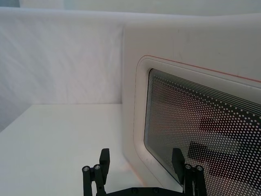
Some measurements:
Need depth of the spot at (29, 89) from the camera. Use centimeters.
53.4cm.
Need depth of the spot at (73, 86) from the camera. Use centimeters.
54.8cm.
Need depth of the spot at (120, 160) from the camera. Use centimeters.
33.0cm.
